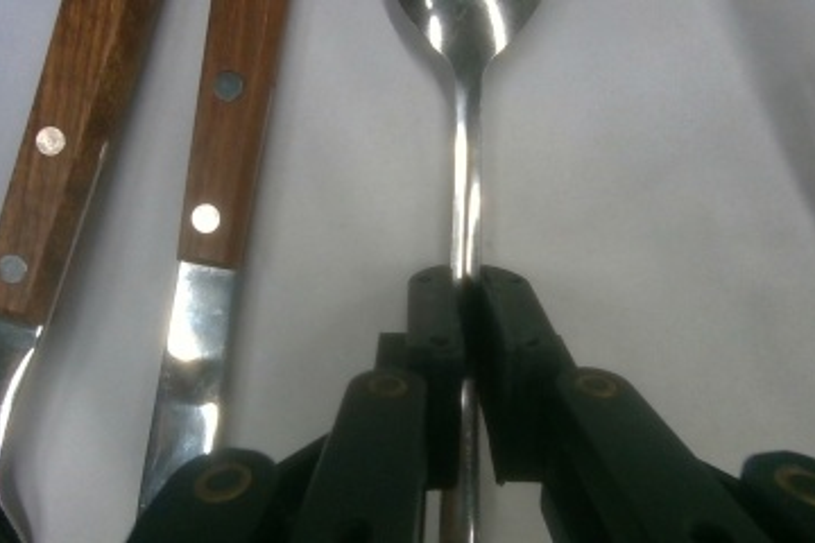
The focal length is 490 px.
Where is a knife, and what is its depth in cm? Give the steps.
Position in the image: (245, 23)
Endpoints: (179, 250), (242, 260)
Apparent size = sqrt((242 - 179)^2 + (260 - 250)^2) = 64 px
Real size ≈ 1.3 cm
Depth = focal length * real size / apparent size = 490 * 1.3 / 64 = 10.0 cm
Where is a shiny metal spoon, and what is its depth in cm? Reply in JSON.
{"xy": [469, 28], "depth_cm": 9.1}
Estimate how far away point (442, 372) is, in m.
0.071
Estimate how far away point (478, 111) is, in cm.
10.4
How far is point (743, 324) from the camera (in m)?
0.110
